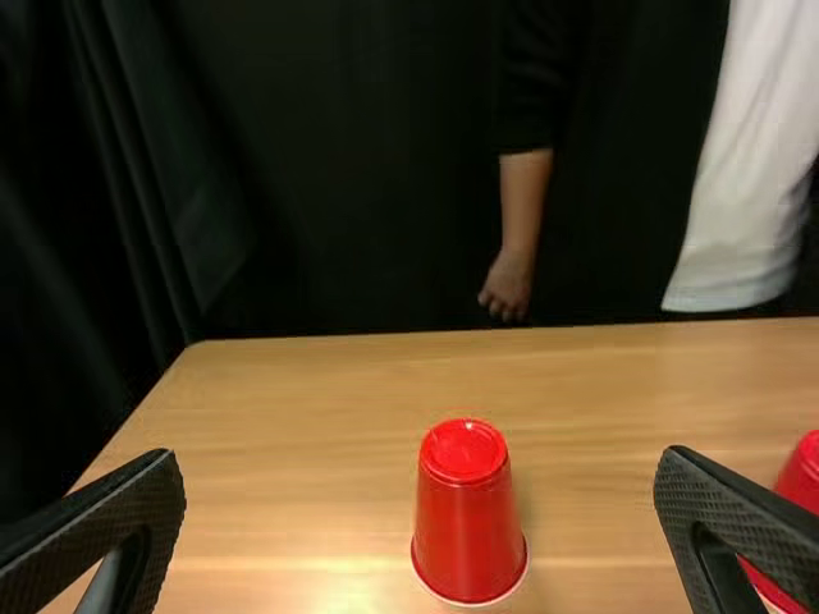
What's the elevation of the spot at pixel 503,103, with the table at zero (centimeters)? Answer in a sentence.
Measured up from the table, the spot at pixel 503,103 is at 28.2 cm.
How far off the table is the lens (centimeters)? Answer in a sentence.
The lens's height over the table is 37.6 cm.
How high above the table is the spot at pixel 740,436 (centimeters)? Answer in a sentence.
Relative to the table, the height of the spot at pixel 740,436 is 0.0 cm.
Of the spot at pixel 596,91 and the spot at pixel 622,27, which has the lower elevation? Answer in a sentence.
The one that's lower is the spot at pixel 596,91.
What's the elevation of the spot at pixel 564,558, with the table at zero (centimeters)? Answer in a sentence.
Relative to the table, the height of the spot at pixel 564,558 is 0.0 cm.
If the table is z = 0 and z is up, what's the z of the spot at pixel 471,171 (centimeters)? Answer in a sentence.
The spot at pixel 471,171 is 20.1 cm above the table.
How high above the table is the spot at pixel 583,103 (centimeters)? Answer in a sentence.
The spot at pixel 583,103 is 27.7 cm above the table.
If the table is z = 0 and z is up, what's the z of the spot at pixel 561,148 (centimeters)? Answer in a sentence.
The spot at pixel 561,148 is 22.6 cm above the table.
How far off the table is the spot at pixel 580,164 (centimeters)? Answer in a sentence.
Measured up from the table, the spot at pixel 580,164 is at 20.5 cm.
